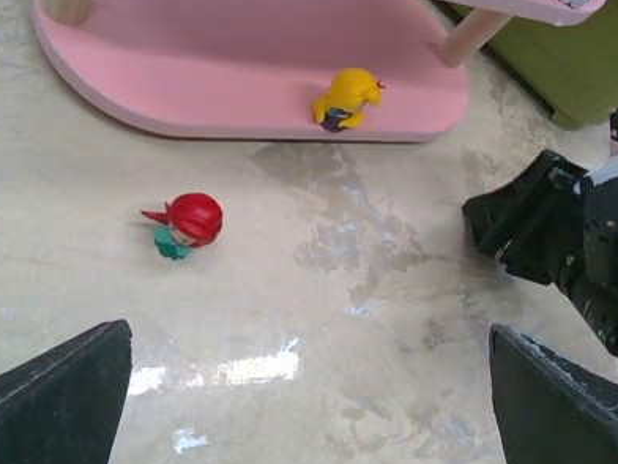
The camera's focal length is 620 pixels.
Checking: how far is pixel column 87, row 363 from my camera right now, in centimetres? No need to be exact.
Roughly 12 cm from the viewpoint.

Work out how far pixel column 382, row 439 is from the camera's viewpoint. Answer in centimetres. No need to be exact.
Depth: 43 cm.

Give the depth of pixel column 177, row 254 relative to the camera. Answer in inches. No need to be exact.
Around 16 in.

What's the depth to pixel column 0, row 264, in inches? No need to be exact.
Close to 14 in.

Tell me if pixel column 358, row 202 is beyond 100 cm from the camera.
No.

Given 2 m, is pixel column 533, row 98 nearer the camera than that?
Yes.

